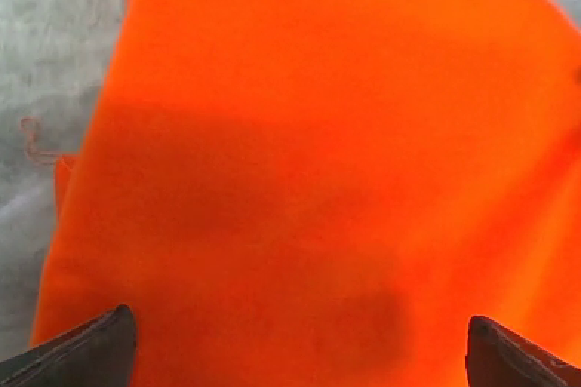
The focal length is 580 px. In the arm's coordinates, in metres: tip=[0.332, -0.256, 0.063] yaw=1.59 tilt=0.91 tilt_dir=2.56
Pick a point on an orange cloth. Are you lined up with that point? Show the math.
Orange cloth: pixel (350, 150)
Where the gripper would land, going straight down: (245, 305)
Error right in the picture ≈ 0.035 m
Error up in the picture ≈ 0.045 m
Picture right, in the arm's axes = (cos(yaw), sin(yaw)) = (cos(1.59), sin(1.59)) = (-0.019, 1.000)
Picture up, in the arm's axes = (-sin(yaw), cos(yaw)) = (-1.000, -0.019)
Move = error right · picture right + error up · picture up = 0.035 · (-0.019, 1.000) + 0.045 · (-1.000, -0.019) = (-0.046, 0.034) m
Target = tip + move = (0.332, -0.256) + (-0.046, 0.034) = (0.286, -0.222) m
Length of the move = √((-0.046)² + 0.034²) = 0.057 m
Lined up (within 0.02 m)? 0.057 ≥ 0.02, so no
